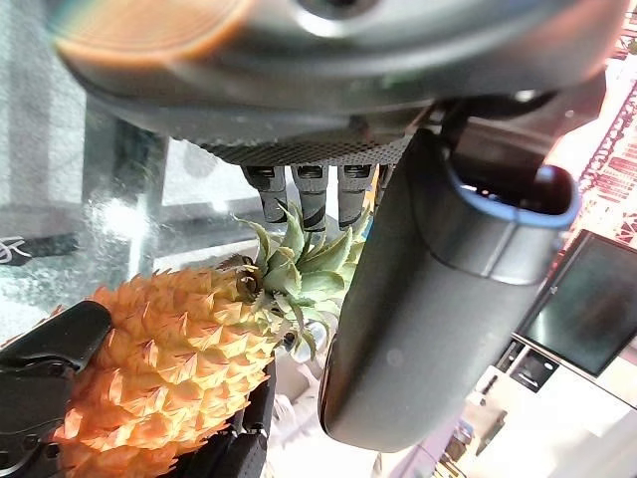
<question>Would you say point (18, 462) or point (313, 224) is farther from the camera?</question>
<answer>Point (313, 224).</answer>
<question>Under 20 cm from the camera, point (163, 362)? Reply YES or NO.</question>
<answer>YES.</answer>
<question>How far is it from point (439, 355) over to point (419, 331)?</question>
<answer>0.7 cm.</answer>
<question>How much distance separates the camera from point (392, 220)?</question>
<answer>6.1 cm.</answer>
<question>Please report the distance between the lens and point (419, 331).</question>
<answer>6.2 cm.</answer>
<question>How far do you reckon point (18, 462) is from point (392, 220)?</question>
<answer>12.9 cm.</answer>
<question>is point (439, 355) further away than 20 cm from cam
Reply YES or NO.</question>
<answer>NO.</answer>
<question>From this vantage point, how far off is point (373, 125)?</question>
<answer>6.4 cm.</answer>
